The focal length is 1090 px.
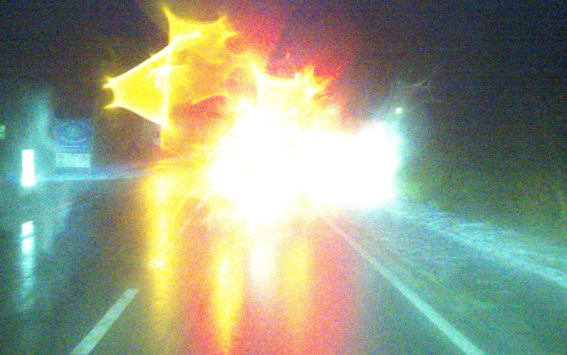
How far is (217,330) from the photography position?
370 inches

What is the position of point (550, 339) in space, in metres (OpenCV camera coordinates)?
(2.25, 1.35, 9.18)

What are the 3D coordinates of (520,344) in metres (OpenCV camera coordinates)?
(1.94, 1.36, 8.94)

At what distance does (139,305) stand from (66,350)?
250cm

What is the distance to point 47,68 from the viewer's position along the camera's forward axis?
30932mm

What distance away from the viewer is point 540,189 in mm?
20607

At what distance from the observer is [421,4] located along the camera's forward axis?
40591 mm

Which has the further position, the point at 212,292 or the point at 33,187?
the point at 33,187

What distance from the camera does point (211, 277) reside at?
42.8ft

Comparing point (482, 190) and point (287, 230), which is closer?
point (287, 230)

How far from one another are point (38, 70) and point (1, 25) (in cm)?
191

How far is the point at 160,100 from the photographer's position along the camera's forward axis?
242 ft

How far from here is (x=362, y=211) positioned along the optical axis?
3170cm

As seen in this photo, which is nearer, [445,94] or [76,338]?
[76,338]

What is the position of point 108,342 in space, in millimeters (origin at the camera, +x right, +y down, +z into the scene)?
(-1417, 1326, 8827)

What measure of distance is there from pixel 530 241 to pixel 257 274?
5.68 m

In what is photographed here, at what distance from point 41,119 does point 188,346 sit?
2342 centimetres

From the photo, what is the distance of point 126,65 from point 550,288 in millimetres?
58362

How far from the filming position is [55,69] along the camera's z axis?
30.9 m

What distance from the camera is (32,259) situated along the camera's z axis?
31.0 meters

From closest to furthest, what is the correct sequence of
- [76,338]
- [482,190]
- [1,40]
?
1. [76,338]
2. [482,190]
3. [1,40]

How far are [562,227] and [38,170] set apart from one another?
58.8ft

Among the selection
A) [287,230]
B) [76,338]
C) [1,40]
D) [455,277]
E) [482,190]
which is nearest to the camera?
[76,338]
